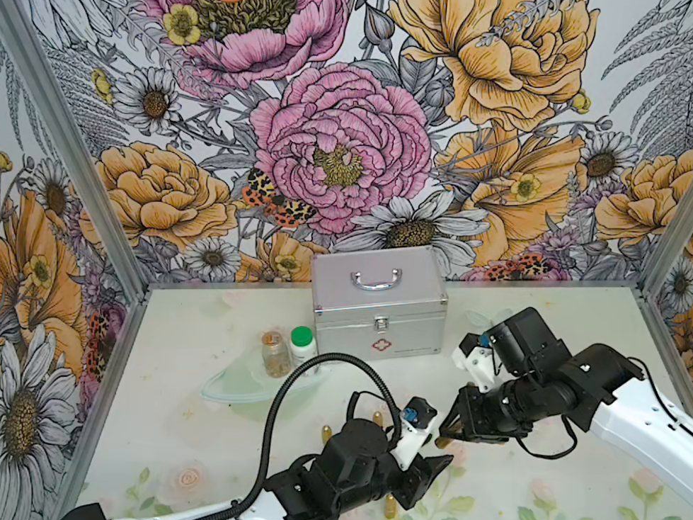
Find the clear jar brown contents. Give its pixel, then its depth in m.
(275, 355), 1.038 m
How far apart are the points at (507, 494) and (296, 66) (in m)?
0.809
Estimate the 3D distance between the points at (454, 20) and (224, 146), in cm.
46.2
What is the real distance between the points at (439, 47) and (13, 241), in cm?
74.9
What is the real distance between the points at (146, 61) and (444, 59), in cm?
49.2
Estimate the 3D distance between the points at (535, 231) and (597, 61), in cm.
35.2
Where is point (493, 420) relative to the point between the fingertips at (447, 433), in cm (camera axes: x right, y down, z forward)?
4.3, -3.5, -9.7
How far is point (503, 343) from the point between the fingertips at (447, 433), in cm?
19.8
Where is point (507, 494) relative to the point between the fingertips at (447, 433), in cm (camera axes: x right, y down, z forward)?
12.4, 13.2, 14.9
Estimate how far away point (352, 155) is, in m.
1.023
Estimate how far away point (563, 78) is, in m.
0.921
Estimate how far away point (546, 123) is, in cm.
98.2
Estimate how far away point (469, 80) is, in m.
0.920
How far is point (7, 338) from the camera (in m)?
0.833
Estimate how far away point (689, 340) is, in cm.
114.1
